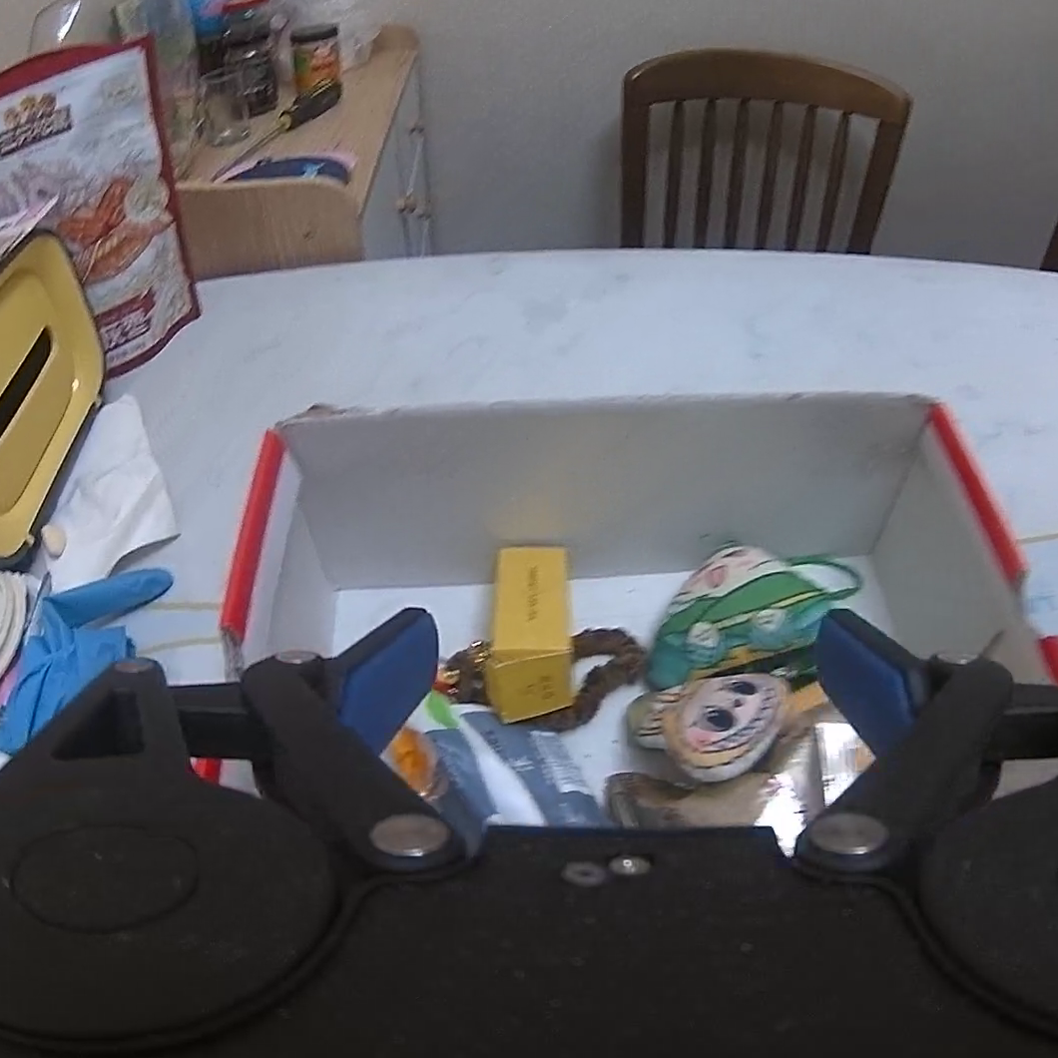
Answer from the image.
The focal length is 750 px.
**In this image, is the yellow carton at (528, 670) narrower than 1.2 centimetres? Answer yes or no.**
No.

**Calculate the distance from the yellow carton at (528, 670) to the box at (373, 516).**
The distance of the yellow carton at (528, 670) from the box at (373, 516) is about 9.8 centimetres.

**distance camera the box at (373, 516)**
The depth of the box at (373, 516) is 30.6 centimetres.

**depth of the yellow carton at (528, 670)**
The distance between the lens and the yellow carton at (528, 670) is 26.8 centimetres.

